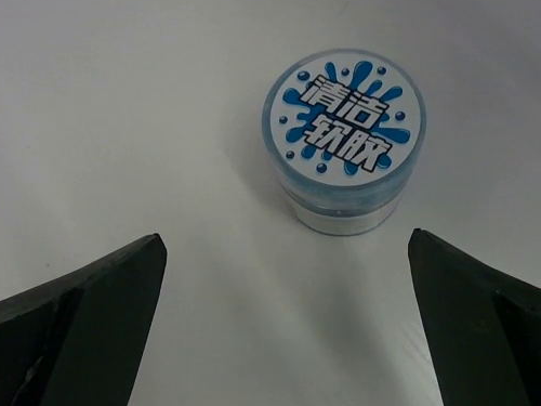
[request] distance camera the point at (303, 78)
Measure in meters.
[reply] 0.168 meters.
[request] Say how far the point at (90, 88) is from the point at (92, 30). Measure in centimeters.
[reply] 4.5 centimeters.
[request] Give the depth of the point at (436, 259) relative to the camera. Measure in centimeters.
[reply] 11.7 centimeters.
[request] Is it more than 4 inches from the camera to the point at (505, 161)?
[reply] Yes.
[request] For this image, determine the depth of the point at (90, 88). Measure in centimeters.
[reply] 27.1 centimeters.
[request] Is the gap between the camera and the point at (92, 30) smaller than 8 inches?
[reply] No.
